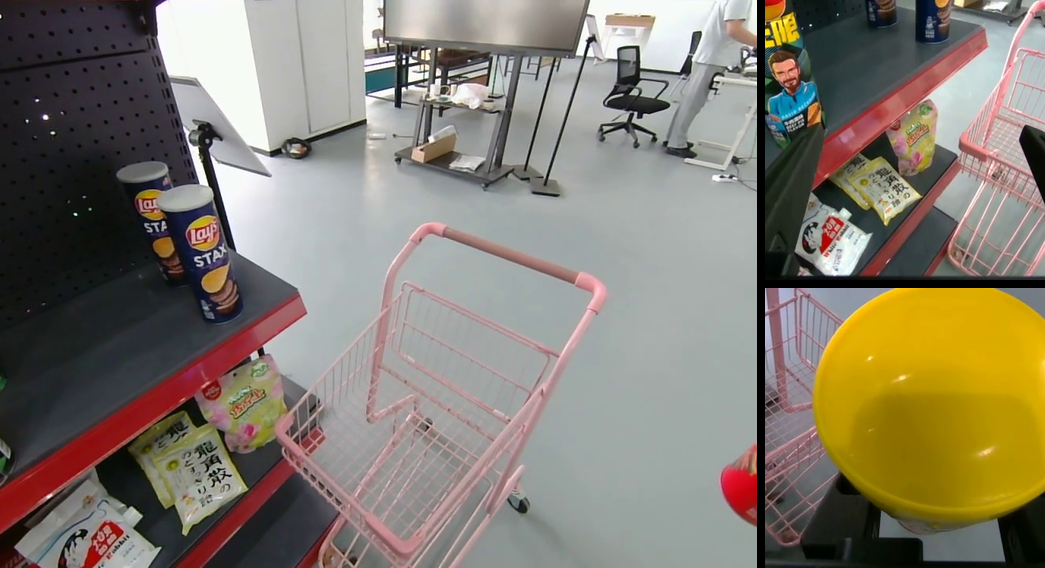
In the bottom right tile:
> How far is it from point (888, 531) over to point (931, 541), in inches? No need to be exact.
8 in
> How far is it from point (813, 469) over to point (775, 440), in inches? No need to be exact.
9 in
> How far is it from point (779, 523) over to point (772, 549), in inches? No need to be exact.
4 in
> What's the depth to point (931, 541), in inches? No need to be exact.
44 in
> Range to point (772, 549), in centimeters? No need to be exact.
102 cm
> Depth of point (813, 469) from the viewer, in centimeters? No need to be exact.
117 cm
